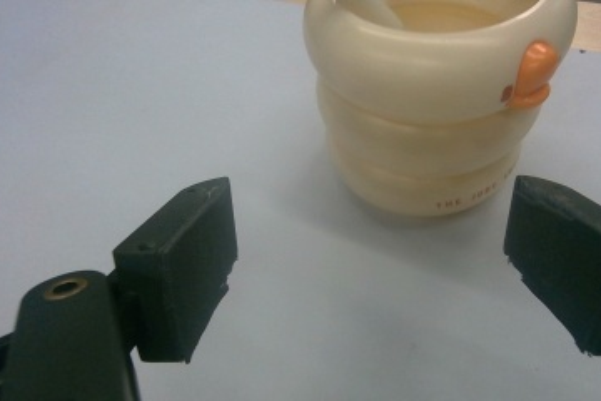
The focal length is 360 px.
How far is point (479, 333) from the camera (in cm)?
15.8
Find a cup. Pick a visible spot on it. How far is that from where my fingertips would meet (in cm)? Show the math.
Where the fingertips would meet: pixel (373, 221), depth ≈ 11.2 cm
Cup: pixel (433, 87), depth ≈ 11.7 cm
Forward = object depth - fingertip depth = 11.7 - 11.2 = 0.5 cm
Right of the fingertips ≈ 2.0 cm
Down from the fingertips ≈ -4.3 cm
Distance = sqrt(forward^2 + right^2 + down^2) = sqrt(0.5^2 + 2.0^2 + (-4.3)^2) = 4.8 cm
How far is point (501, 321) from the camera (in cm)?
15.9
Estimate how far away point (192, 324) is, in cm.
7.4
